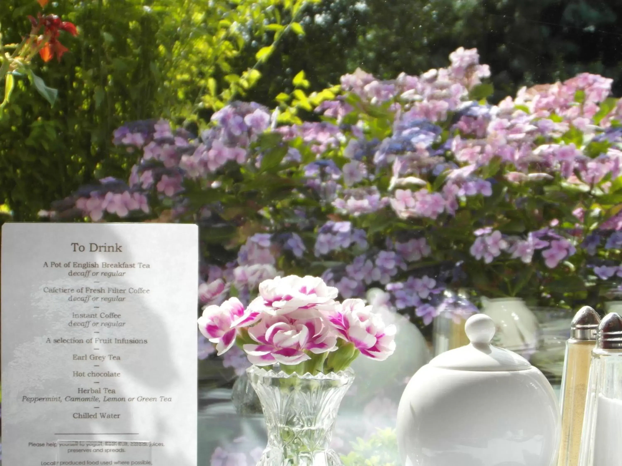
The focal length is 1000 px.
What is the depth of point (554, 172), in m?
0.899
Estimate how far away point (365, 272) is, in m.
0.889
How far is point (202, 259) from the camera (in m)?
0.877
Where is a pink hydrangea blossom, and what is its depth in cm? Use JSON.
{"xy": [488, 246], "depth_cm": 89.7}
